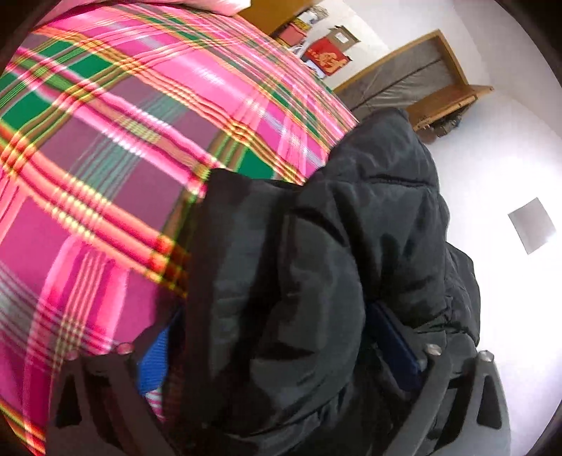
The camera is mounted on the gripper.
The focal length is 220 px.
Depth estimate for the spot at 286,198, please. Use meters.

0.089 m

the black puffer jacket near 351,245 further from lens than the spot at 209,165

No

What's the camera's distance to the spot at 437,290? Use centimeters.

8.9 cm

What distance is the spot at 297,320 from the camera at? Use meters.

0.067 m

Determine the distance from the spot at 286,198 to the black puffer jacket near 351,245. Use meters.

0.033 m

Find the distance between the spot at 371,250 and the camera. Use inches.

3.2 in

